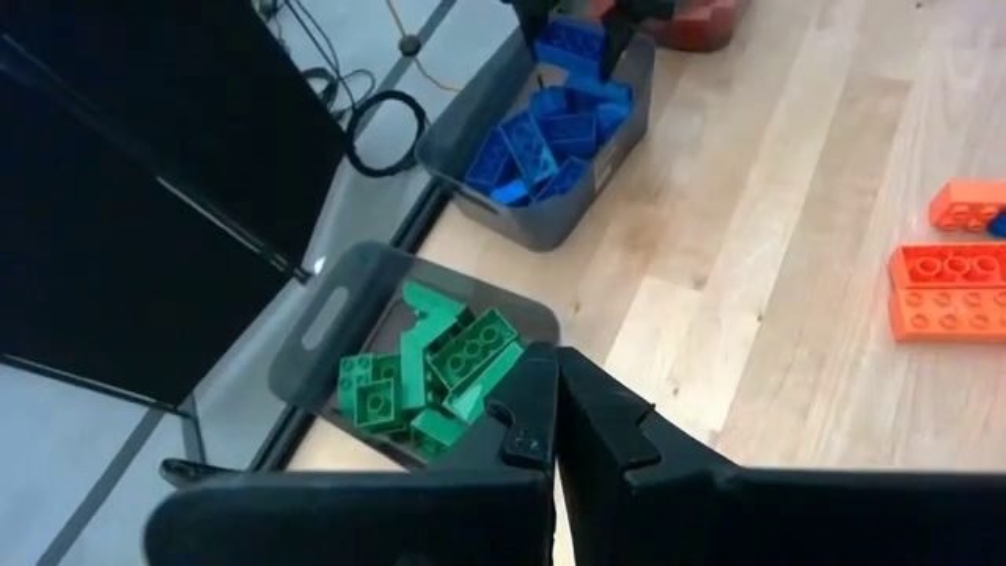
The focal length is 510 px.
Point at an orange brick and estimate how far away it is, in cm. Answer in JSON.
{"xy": [931, 266], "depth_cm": 35.0}
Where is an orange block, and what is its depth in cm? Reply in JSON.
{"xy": [969, 202], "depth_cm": 35.0}
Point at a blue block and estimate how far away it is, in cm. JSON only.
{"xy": [522, 134], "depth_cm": 47.4}
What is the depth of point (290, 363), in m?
0.393
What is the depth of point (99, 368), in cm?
130.0
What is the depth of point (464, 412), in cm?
35.7
